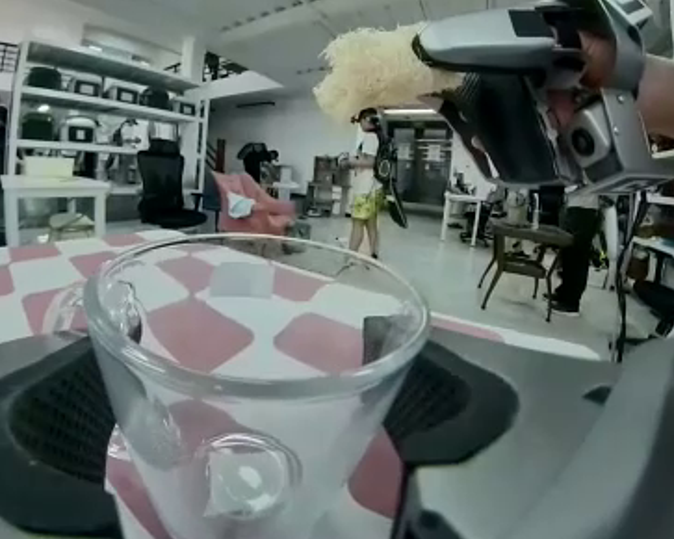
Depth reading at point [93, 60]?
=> 4.3 ft
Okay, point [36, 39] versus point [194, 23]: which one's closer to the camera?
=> point [36, 39]
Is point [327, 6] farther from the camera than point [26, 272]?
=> yes
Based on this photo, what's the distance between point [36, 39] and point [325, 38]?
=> 11.6 ft
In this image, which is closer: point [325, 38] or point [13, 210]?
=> point [13, 210]
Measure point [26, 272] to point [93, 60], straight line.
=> 8.8 ft
